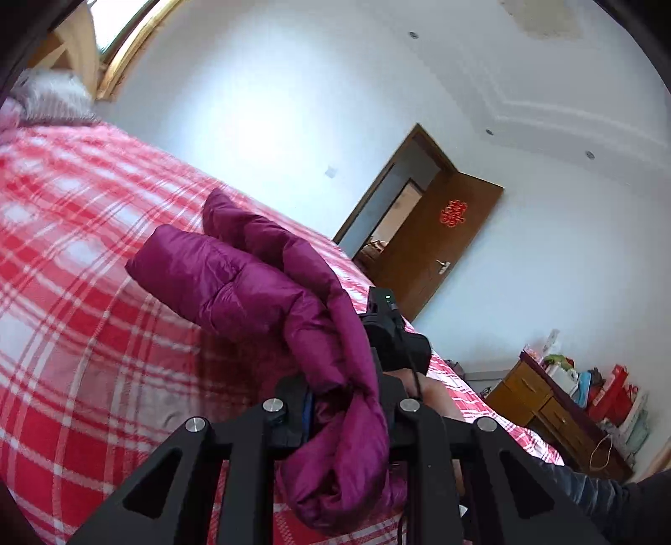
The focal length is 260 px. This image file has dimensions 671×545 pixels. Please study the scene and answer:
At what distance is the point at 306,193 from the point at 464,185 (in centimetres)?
169.3

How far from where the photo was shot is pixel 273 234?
134 millimetres

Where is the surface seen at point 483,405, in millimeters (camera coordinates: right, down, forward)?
(391, 315, 563)

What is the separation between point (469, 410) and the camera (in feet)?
1.604

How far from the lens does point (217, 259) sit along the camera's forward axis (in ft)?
0.431

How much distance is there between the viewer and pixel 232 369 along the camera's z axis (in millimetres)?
234

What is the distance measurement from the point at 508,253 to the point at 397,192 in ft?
9.287

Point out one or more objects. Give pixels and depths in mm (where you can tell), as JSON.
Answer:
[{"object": "wooden dresser", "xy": [558, 415]}, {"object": "red plaid bed", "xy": [76, 336]}, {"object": "brown open door", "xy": [424, 252], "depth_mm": 2564}]

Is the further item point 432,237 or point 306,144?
point 432,237

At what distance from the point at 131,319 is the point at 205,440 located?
214mm

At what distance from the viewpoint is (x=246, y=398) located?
8.31 inches

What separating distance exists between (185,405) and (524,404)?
4.802 ft

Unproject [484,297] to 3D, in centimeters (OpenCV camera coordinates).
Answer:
(125.6, 7.2, 196.7)

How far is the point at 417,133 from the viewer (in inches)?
88.58

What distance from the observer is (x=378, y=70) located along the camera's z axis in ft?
5.670

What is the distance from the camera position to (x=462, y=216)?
2.308 meters

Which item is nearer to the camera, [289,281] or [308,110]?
[289,281]

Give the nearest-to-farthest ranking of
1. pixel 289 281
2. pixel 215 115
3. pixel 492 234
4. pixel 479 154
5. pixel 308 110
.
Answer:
1. pixel 289 281
2. pixel 215 115
3. pixel 308 110
4. pixel 492 234
5. pixel 479 154
